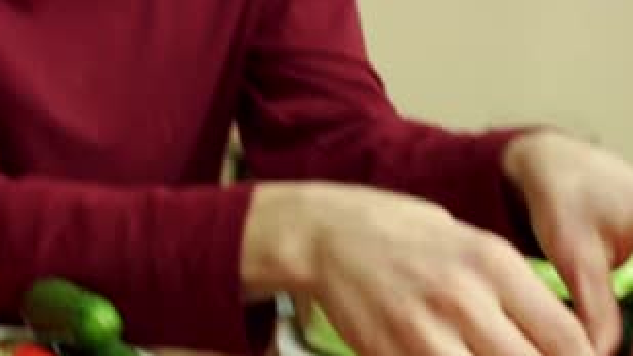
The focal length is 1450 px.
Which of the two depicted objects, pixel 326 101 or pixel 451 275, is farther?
pixel 326 101

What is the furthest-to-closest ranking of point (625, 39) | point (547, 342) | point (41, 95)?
point (625, 39)
point (41, 95)
point (547, 342)

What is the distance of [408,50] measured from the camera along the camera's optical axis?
226 centimetres

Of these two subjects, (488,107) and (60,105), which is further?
(488,107)

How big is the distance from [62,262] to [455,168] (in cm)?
33

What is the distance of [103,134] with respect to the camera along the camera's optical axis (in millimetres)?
1185

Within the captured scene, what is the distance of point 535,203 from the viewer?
94 centimetres

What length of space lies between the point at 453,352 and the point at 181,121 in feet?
1.80

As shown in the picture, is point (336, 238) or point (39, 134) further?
point (39, 134)

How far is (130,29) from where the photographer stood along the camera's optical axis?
1193 mm

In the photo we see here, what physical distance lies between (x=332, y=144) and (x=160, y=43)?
0.55 feet

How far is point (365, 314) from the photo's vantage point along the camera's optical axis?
780 mm

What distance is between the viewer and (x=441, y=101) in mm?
2252

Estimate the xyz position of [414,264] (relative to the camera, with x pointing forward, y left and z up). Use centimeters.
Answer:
(77, -5, -5)

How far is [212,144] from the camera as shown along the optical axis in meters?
1.30

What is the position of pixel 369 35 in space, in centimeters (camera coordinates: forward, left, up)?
(228, -8, 22)

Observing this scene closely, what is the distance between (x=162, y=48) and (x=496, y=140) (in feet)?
1.06

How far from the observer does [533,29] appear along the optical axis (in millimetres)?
2139

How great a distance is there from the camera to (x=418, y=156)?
3.66 feet

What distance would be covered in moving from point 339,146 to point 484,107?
1033mm

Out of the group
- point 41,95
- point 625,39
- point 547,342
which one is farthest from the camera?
point 625,39

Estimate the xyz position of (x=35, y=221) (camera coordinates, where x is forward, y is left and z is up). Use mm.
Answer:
(866, 169, -27)

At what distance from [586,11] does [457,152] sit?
109 centimetres
